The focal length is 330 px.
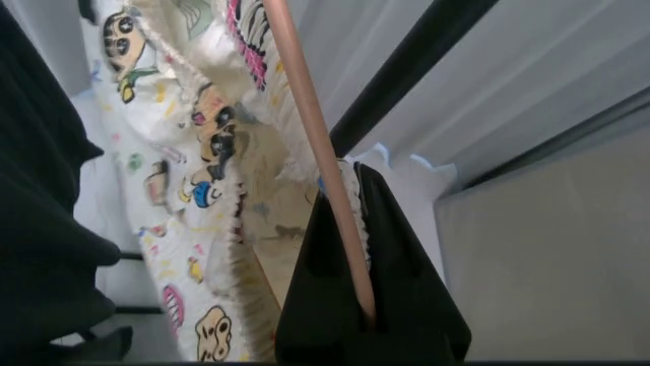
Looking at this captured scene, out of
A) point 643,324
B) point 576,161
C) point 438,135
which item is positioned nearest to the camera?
point 643,324

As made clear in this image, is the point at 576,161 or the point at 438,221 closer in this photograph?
the point at 576,161

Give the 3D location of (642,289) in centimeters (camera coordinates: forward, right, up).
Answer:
(81.4, 81.2, -26.9)

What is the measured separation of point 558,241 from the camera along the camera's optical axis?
101.2cm

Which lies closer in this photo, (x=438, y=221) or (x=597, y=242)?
(x=597, y=242)

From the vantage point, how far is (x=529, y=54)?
0.887 m

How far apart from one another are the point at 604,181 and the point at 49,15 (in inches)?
61.70

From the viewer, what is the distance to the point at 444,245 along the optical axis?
141.9cm

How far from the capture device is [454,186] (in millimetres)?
1537

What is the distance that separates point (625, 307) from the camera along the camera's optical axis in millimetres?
837

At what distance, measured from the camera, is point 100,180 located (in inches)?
39.43

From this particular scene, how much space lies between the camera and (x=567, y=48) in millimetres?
883

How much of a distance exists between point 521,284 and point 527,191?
1.041 feet

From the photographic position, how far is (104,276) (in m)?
0.919

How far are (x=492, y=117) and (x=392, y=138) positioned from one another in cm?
37.6

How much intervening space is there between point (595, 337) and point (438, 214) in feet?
2.302

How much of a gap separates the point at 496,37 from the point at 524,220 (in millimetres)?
633

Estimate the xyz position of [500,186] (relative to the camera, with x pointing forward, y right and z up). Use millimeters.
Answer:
(1233, 675, -12)

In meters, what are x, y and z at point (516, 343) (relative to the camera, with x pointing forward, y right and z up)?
(1.069, 0.644, -0.530)

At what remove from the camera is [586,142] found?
1.006 m

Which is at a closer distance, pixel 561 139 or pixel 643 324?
pixel 643 324

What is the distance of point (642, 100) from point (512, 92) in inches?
13.81

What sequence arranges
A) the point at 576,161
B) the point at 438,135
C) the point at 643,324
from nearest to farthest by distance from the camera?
the point at 643,324
the point at 576,161
the point at 438,135
